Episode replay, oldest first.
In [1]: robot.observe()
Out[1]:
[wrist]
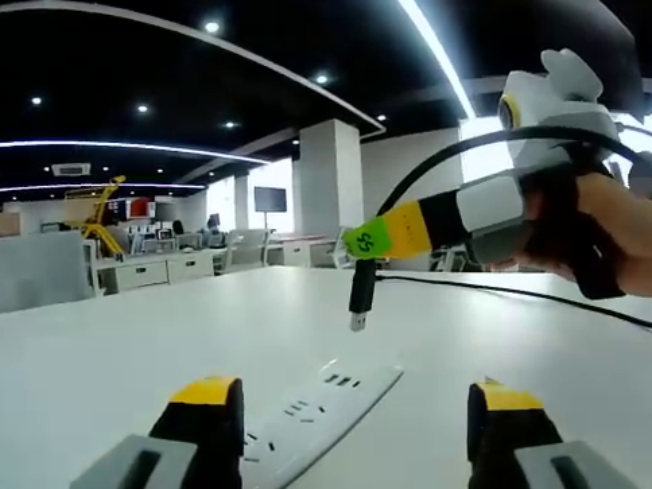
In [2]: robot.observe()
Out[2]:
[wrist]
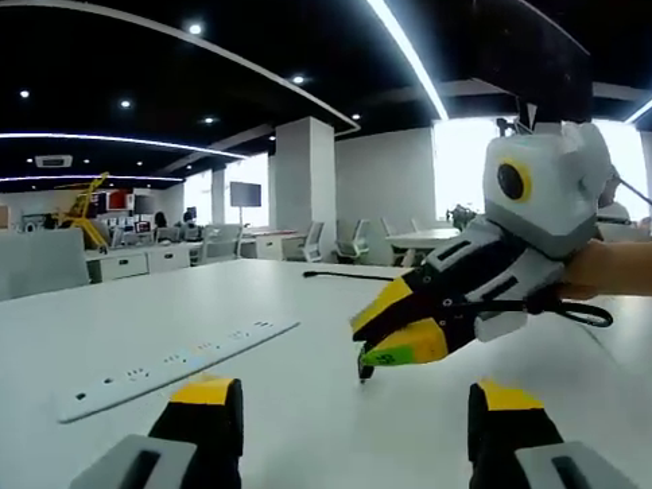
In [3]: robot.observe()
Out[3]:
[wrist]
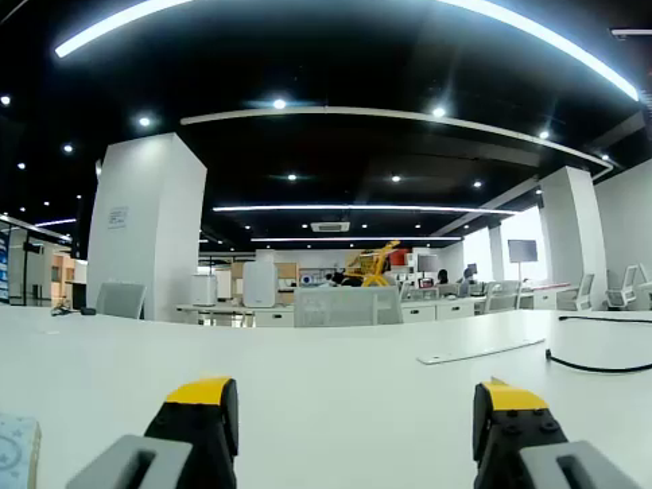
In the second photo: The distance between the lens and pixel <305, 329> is 12.9 inches.
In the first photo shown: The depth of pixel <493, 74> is 106.6 inches.
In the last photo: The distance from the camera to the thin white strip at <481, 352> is 18.4 inches.
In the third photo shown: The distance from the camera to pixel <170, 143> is 99.9 inches.
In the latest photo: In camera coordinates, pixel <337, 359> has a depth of 21.7 inches.
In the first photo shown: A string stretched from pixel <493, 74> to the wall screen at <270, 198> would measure 139.5 inches.
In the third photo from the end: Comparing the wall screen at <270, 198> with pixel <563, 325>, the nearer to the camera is pixel <563, 325>.
